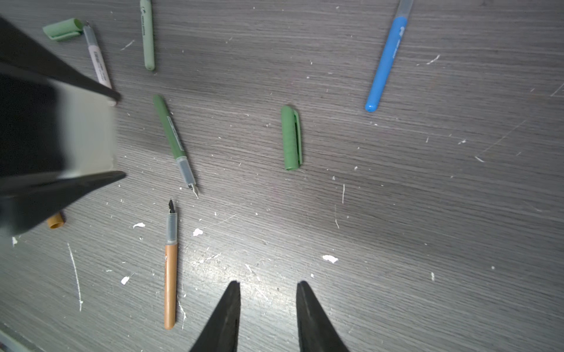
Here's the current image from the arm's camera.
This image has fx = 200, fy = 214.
The range from the camera to the dark green cap located at 291,137 is 18.8 cm.
The range from the camera to the spot at 486,77 is 16.7 cm.
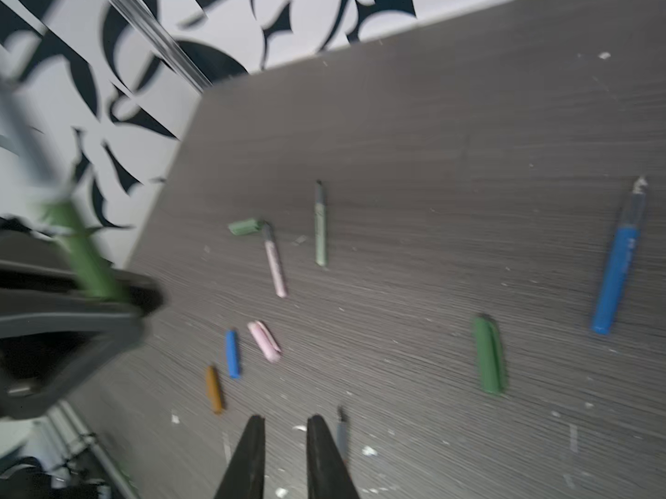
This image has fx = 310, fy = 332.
The range from the camera to the pale green pen located at 320,226 is 40.6 cm.
The range from the camera to the spot at 323,56 is 55.4 cm.
